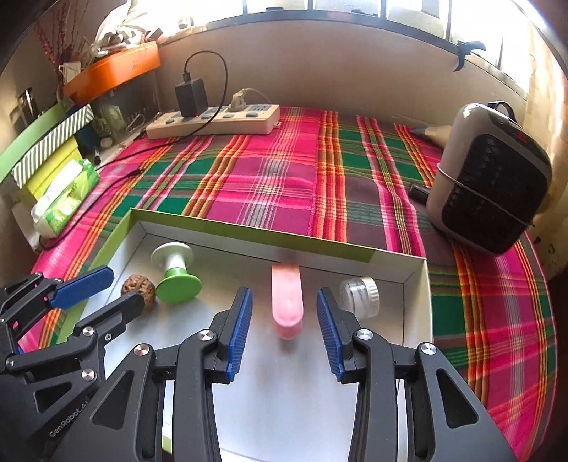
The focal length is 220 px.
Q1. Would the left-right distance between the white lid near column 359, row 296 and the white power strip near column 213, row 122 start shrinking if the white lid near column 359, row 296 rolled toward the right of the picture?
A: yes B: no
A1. B

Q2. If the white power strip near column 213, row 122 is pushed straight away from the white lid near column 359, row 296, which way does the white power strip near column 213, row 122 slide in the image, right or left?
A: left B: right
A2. A

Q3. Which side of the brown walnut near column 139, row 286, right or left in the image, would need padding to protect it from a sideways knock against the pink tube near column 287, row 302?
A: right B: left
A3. A

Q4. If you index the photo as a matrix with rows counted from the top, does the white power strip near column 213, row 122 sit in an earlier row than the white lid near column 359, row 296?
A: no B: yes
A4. B

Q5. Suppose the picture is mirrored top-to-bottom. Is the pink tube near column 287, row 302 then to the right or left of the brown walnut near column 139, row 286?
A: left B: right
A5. B

